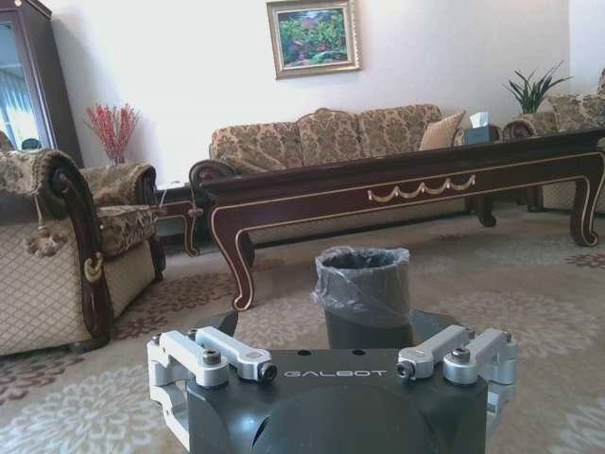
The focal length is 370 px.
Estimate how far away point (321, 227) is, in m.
2.594
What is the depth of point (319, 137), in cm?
319.1
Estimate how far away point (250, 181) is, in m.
1.317
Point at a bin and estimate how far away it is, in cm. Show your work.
Position in the image: (363, 295)
Opposite edges: (313, 297), (409, 297)
Size in the image = 409 - 313 = 96 px
Actual size ≈ 22.8 cm
Distance from the camera = focal length · actual size / size in the image = 370 · 22.8 / 96 = 87.9 cm
